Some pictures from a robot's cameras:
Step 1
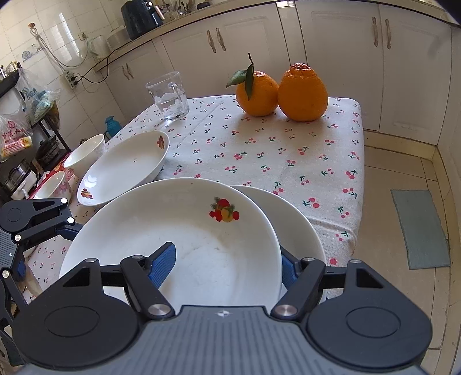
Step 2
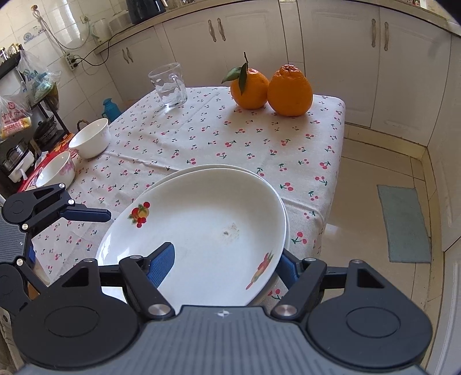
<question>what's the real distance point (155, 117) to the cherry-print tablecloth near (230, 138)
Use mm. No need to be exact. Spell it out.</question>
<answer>two hundred thirty millimetres</answer>
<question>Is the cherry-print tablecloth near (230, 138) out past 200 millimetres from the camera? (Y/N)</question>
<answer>Y</answer>
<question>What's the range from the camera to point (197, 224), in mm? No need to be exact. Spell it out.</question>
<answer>one hundred ninety-three millimetres</answer>
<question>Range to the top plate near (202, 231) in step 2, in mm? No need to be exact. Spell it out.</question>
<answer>one hundred eighty-seven millimetres</answer>
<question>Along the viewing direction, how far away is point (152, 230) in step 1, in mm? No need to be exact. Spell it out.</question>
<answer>one hundred eighty millimetres</answer>
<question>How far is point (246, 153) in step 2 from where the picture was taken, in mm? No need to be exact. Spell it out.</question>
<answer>three hundred nine millimetres</answer>
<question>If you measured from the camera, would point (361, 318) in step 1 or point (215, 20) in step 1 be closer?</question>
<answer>point (361, 318) in step 1</answer>
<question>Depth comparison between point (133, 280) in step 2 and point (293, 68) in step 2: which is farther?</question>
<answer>point (293, 68) in step 2</answer>
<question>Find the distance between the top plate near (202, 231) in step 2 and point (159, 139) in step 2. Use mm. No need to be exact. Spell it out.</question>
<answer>two hundred sixty-six millimetres</answer>
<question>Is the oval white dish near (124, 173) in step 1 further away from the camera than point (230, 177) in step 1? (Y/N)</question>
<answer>Y</answer>
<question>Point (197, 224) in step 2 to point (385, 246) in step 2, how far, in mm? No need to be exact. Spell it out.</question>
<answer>eight hundred nine millimetres</answer>
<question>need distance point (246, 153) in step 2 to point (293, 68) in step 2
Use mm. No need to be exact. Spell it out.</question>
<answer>one hundred sixty-five millimetres</answer>
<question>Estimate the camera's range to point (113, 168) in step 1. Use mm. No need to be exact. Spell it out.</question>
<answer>three hundred sixty-seven millimetres</answer>
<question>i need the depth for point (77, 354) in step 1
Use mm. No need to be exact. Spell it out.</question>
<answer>thirty-three millimetres</answer>
